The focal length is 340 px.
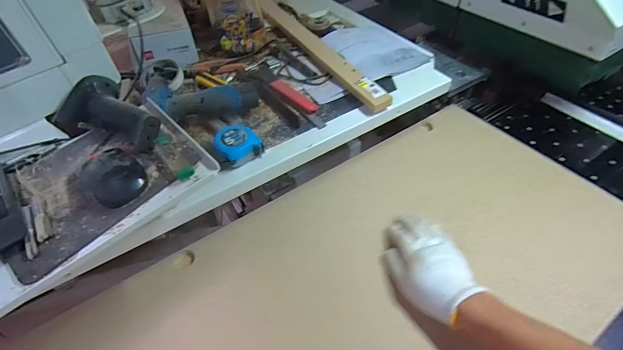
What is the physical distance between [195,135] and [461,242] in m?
0.498

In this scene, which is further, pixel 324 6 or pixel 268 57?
pixel 324 6

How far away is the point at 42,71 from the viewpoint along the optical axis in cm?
45.3

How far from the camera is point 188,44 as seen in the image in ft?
2.447

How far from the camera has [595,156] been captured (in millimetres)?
726

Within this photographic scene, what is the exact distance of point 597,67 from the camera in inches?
26.43

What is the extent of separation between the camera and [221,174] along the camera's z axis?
1.809ft

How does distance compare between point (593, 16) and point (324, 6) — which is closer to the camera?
point (593, 16)

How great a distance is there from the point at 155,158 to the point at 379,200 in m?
0.413

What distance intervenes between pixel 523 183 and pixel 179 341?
66.3 cm

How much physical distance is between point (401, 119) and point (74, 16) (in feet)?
2.536

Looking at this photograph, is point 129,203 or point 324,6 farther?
point 324,6

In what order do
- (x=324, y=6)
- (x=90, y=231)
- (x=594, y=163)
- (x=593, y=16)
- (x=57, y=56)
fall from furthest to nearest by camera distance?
1. (x=324, y=6)
2. (x=594, y=163)
3. (x=593, y=16)
4. (x=57, y=56)
5. (x=90, y=231)

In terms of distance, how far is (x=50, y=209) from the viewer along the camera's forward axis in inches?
15.38

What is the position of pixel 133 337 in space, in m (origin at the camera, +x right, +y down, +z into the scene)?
(-0.260, 0.236, 0.491)

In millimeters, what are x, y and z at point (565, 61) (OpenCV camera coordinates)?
(541, -242, 718)

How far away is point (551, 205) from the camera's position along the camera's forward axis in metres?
0.604

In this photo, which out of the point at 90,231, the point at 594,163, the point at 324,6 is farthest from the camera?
the point at 324,6

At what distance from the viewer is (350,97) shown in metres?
0.682

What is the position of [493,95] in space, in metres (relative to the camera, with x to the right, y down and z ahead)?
(0.458, -0.200, 0.847)

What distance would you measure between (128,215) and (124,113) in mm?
146

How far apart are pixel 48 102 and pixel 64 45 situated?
0.288 ft

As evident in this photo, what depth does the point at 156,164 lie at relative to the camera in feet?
1.413
